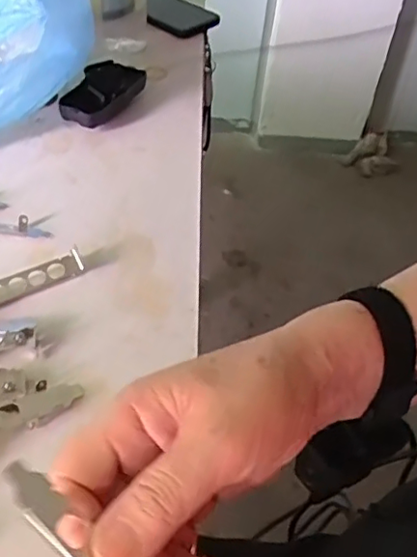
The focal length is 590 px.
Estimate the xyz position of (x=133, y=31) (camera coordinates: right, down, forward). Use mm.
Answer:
(-93, -306, 716)

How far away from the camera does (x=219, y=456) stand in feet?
0.784

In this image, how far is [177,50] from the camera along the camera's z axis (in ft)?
2.290

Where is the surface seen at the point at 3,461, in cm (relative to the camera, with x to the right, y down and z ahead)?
(-12.1, 10.8, 34.8)

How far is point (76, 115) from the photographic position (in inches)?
22.58

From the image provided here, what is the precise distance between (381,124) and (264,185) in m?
0.362

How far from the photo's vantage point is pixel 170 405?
26.1 cm

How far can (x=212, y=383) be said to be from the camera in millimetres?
262

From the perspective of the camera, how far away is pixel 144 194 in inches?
21.10

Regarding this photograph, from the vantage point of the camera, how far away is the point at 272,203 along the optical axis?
5.555ft

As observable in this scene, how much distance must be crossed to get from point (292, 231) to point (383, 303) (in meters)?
1.437

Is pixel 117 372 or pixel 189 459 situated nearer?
pixel 189 459

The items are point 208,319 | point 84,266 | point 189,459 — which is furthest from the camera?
point 208,319

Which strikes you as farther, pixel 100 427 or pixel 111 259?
pixel 111 259

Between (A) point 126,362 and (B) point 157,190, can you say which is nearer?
(A) point 126,362

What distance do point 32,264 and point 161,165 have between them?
0.169 metres

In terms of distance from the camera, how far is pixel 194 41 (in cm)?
71.8

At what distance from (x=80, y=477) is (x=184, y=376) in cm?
6.1

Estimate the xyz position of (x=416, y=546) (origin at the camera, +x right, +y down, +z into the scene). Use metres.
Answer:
(0.115, 0.149, 0.348)

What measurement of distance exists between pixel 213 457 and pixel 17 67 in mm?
409

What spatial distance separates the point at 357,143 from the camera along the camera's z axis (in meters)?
1.671

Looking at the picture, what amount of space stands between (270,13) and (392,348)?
5.071ft

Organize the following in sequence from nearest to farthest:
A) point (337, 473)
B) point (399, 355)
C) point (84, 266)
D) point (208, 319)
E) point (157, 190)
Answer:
point (399, 355) → point (337, 473) → point (84, 266) → point (157, 190) → point (208, 319)
